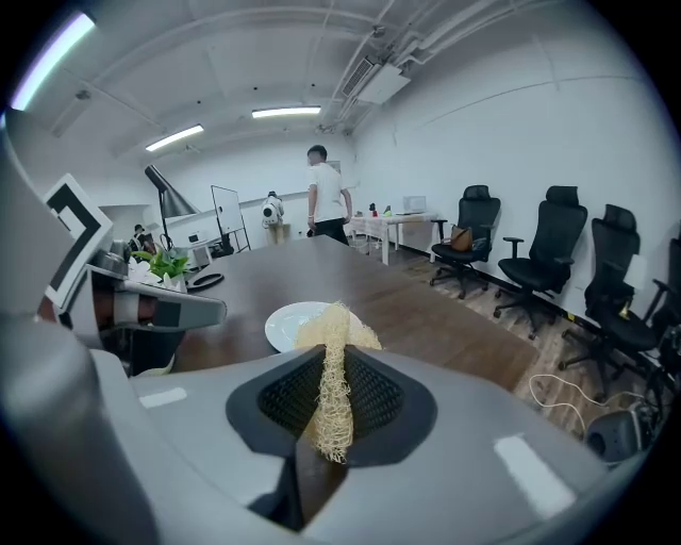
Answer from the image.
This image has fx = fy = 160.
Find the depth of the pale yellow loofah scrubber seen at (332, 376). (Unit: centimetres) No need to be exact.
Approximately 10 centimetres
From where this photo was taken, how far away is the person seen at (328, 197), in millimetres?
Approximately 1602 millimetres
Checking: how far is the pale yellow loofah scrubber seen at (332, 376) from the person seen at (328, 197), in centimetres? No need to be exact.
Approximately 171 centimetres
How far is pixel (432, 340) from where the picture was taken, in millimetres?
Approximately 198 millimetres
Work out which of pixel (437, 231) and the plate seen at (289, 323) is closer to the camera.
The plate seen at (289, 323)
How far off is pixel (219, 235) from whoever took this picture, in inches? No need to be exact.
Approximately 136 inches
